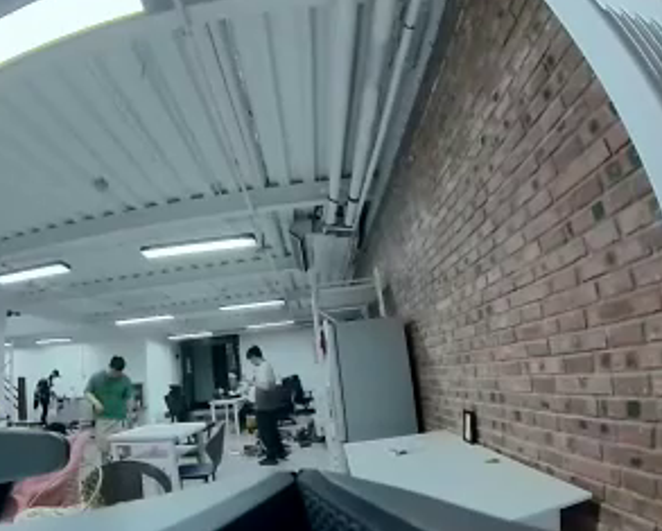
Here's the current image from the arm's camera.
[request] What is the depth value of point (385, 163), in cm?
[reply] Maybe 240.6 centimeters.
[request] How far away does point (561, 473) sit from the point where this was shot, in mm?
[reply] 809 millimeters, roughly.
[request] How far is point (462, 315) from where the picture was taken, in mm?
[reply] Approximately 1500 millimeters.
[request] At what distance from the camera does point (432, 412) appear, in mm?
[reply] The camera is 1932 millimeters from point (432, 412).
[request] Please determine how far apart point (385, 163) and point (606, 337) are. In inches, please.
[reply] They're about 76.5 inches apart.
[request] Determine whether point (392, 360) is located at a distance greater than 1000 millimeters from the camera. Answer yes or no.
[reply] Yes
